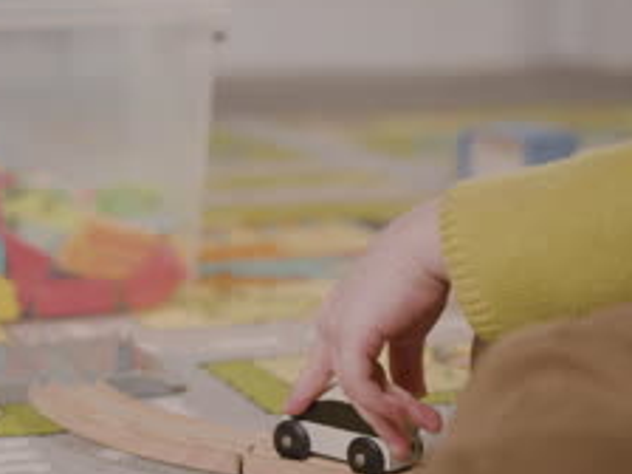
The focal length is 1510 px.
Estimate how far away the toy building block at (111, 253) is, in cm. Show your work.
Opposite edges: (59, 260), (163, 242)
Actual size: about 7.9 cm
Size in the image = sqrt((163 - 59)^2 + (260 - 242)^2) = 106 px
Distance = focal length * actual size / size in the image = 1510 * 7.9 / 106 = 112.5 cm
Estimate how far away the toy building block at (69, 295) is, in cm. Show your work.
Opposite edges: (21, 299), (121, 293)
Actual size: about 7.4 cm
Size in the image = sqrt((121 - 21)^2 + (299 - 293)^2) = 100 px
Distance = focal length * actual size / size in the image = 1510 * 7.4 / 100 = 111.7 cm
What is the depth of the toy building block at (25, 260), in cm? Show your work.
Opposite edges: (3, 236), (51, 267)
Actual size: about 4.2 cm
Size in the image = sqrt((51 - 3)^2 + (267 - 236)^2) = 57 px
Distance = focal length * actual size / size in the image = 1510 * 4.2 / 57 = 111.3 cm
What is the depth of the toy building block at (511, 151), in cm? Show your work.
Opposite edges: (455, 158), (578, 135)
Actual size: about 11.3 cm
Size in the image = sqrt((578 - 455)^2 + (158 - 135)^2) = 125 px
Distance = focal length * actual size / size in the image = 1510 * 11.3 / 125 = 136.5 cm
